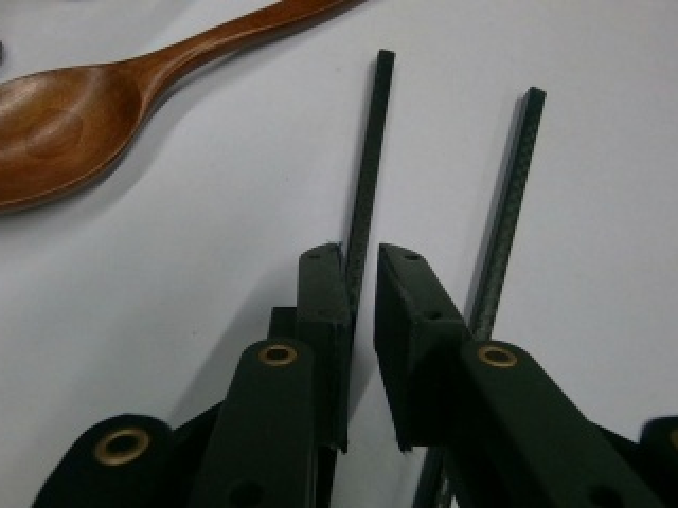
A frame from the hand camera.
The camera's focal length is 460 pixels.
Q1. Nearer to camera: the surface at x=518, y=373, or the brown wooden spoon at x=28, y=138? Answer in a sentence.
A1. Weighing the surface at x=518, y=373 against the brown wooden spoon at x=28, y=138 for camera distance, the nearer is the surface at x=518, y=373.

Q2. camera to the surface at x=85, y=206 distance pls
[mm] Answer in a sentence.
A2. Relative to the camera, the surface at x=85, y=206 sits at a depth of 124 millimetres.

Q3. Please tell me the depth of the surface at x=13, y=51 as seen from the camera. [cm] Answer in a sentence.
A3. In this image, the depth of the surface at x=13, y=51 is roughly 14.5 centimetres.

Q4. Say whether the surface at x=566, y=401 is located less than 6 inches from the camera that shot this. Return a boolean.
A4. True

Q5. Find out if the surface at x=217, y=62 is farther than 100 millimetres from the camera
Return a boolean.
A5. True

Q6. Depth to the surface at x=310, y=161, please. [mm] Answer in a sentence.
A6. From the viewpoint of this photo, the surface at x=310, y=161 is 143 millimetres away.

